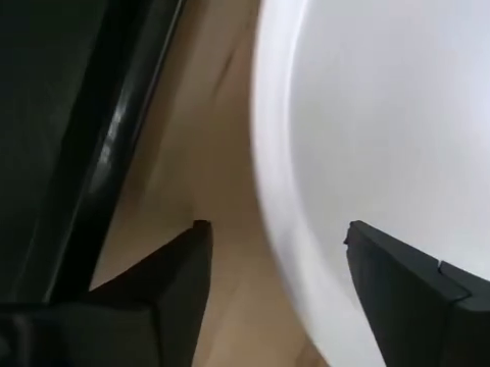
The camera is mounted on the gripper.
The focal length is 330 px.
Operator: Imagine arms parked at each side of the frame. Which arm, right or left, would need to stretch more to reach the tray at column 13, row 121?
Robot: right
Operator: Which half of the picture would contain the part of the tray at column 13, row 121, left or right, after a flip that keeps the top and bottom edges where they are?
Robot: right
